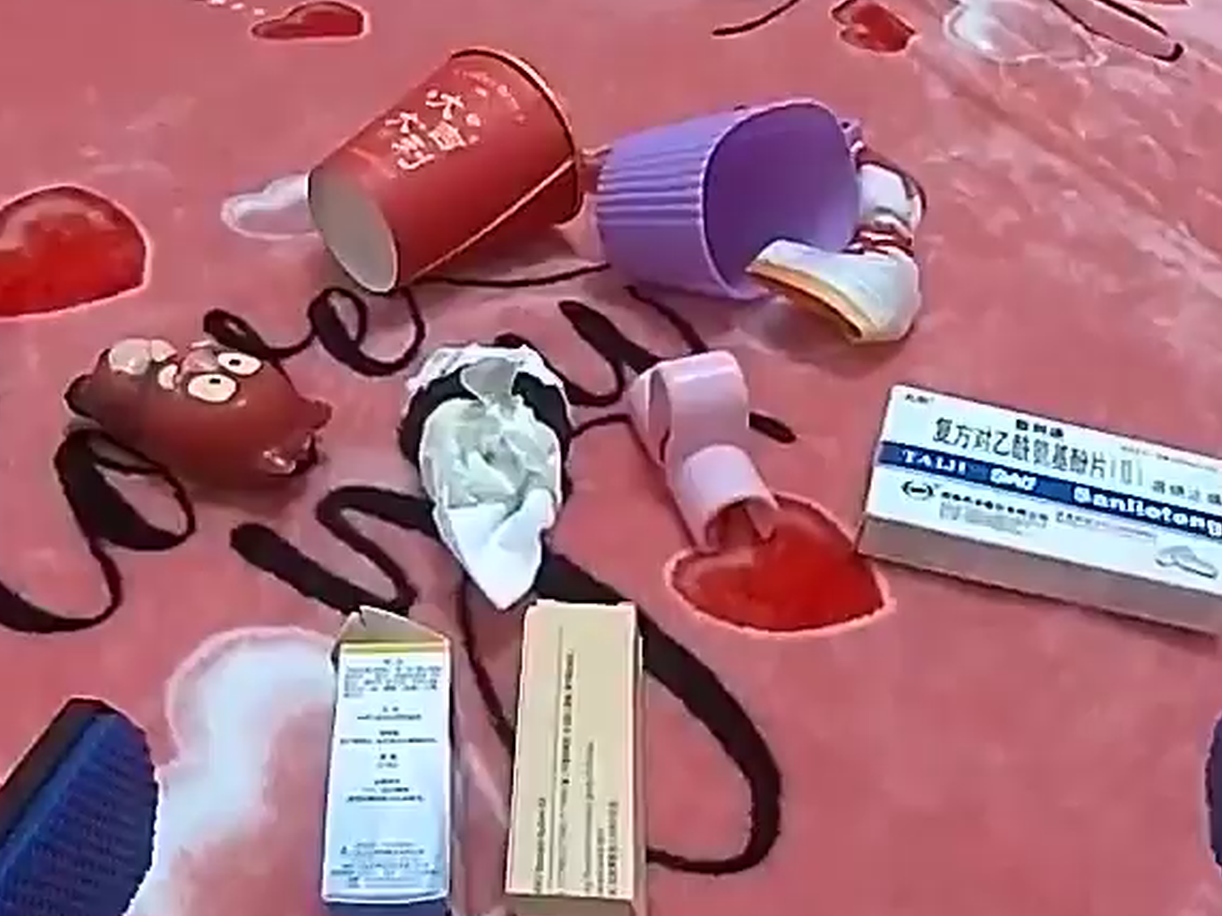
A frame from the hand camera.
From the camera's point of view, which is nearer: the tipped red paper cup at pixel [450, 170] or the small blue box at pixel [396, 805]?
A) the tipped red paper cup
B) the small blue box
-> B
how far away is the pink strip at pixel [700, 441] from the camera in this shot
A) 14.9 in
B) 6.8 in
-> A
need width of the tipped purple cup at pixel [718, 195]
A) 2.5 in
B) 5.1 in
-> A
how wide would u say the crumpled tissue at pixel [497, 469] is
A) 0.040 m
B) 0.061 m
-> A
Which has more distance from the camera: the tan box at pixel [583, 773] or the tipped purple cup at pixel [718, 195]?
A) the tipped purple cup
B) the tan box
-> A
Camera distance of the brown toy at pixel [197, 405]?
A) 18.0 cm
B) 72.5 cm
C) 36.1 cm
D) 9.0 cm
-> C
